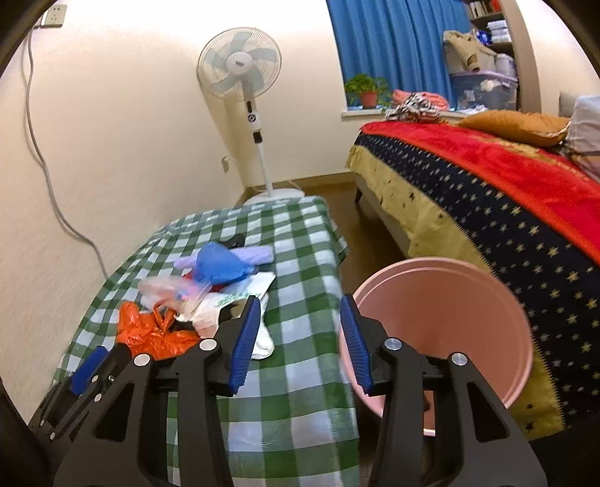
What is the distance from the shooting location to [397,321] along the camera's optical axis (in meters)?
0.345

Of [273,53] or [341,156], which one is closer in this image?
[273,53]

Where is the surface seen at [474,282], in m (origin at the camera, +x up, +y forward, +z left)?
(-0.054, 0.265, -0.257)

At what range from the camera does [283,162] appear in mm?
1481

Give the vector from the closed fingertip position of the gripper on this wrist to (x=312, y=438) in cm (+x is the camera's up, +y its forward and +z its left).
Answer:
(-11.8, 0.8, -0.9)

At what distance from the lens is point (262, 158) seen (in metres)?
1.261

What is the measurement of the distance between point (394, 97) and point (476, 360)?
199.8 cm

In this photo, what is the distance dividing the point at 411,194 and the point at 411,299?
0.298 m

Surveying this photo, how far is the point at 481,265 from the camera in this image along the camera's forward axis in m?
0.269

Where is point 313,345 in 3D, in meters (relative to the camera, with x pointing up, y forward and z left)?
(-0.101, 0.218, -0.014)

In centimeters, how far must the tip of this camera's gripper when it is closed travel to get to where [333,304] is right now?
14.3

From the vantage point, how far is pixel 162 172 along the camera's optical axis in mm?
642

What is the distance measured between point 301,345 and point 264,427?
95 millimetres

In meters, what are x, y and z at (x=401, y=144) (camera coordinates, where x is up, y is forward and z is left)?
(0.275, 0.536, -0.275)

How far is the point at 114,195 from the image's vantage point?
422 millimetres

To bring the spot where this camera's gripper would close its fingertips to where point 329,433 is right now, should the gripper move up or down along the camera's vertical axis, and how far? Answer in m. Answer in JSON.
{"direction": "down", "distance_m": 0.113}

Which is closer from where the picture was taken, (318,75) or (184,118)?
(184,118)

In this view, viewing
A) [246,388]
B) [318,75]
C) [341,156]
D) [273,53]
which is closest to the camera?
[246,388]

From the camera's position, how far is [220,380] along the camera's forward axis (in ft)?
0.207

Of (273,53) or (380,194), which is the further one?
(273,53)

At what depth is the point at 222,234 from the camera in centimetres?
48.3

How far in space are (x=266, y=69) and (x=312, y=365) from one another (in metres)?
1.286

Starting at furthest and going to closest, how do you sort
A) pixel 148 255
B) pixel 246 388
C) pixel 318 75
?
pixel 318 75
pixel 148 255
pixel 246 388

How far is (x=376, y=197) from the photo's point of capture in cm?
82.7

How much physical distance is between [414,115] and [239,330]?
0.950 metres

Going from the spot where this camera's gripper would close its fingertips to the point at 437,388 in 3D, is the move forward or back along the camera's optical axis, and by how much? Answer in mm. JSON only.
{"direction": "back", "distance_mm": 67}

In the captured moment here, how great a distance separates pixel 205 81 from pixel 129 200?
85.5 centimetres
